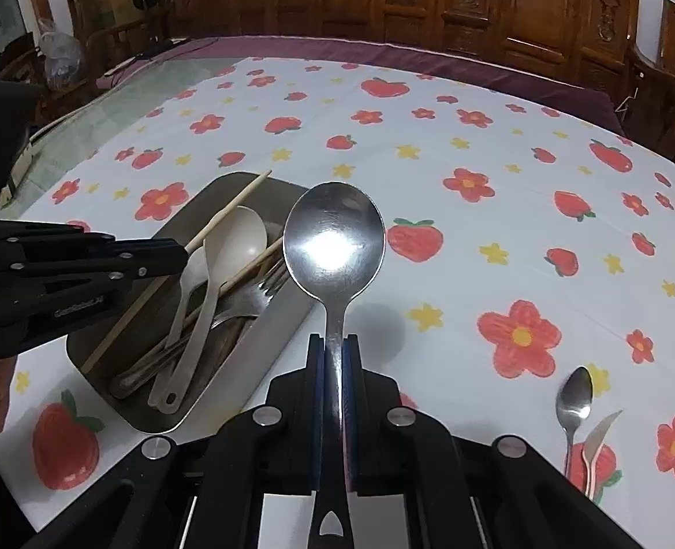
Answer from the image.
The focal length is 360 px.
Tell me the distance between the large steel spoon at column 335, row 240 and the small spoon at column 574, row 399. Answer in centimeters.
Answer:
19.7 centimeters
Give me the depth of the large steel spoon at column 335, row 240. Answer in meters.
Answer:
0.142 meters
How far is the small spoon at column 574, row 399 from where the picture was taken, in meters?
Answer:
0.192 meters
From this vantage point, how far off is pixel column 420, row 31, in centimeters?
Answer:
100.8 centimeters
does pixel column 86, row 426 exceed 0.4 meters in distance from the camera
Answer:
nope
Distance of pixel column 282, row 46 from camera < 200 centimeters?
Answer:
yep
